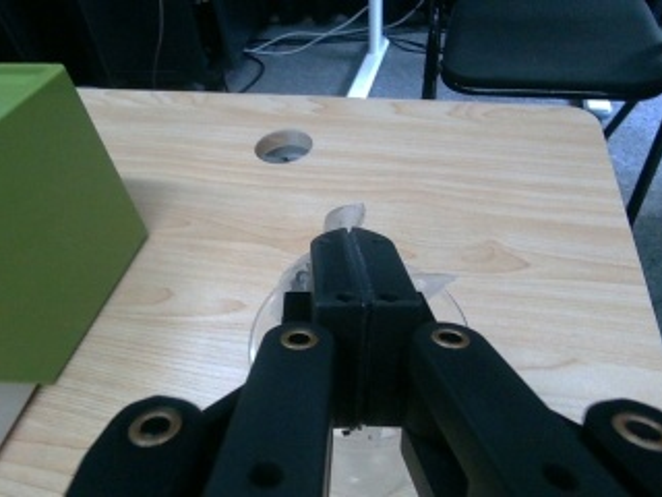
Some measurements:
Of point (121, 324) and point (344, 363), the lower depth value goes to point (344, 363).
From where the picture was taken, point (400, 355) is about 8.2 cm away.
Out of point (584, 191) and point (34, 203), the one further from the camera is point (584, 191).
